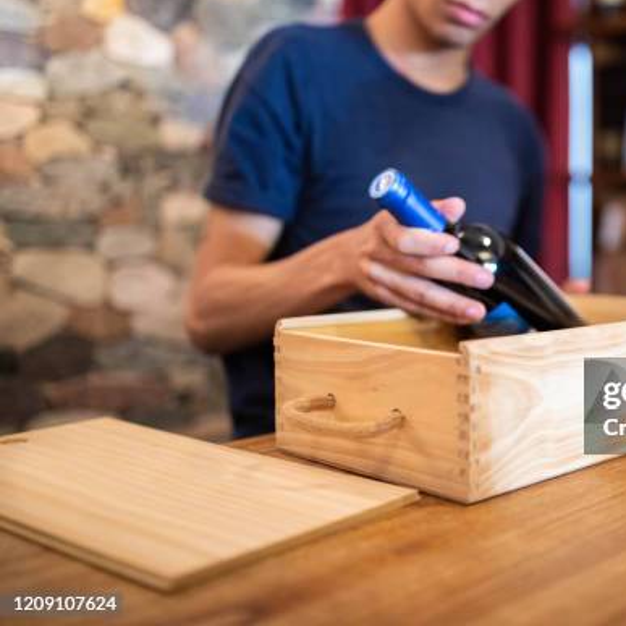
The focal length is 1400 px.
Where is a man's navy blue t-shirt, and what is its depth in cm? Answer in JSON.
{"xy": [348, 141], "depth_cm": 181.4}
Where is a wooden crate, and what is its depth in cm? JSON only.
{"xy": [466, 390], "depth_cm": 110.8}
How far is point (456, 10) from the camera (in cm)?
176.4
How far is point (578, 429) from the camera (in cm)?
120.4
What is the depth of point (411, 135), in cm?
188.3
